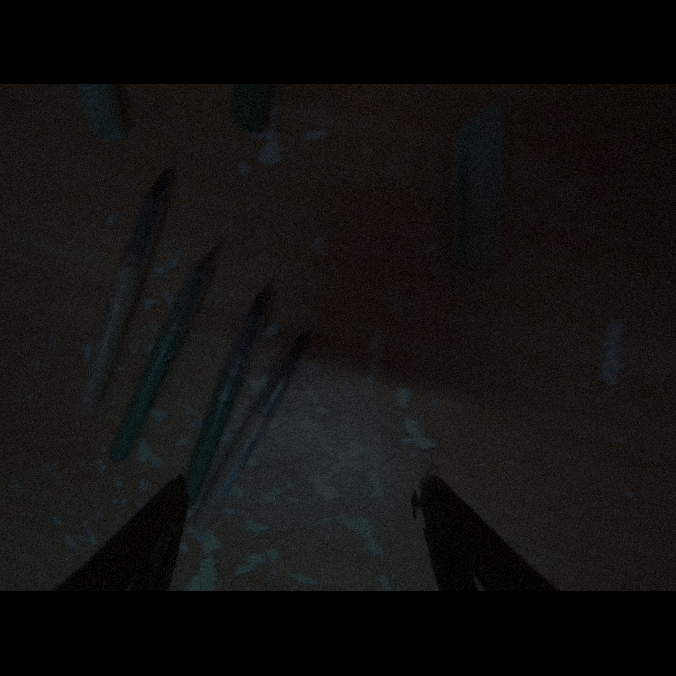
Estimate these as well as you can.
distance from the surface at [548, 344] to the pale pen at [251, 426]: 14.6 cm
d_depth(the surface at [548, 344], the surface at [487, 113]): 2.6 cm
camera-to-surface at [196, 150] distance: 12.2 cm
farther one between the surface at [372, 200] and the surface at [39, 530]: the surface at [39, 530]
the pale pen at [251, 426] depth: 14.6 cm
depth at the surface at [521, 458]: 15.1 cm
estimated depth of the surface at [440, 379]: 14.4 cm
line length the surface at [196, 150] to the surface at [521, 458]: 20.7 cm
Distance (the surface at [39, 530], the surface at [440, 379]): 26.0 cm
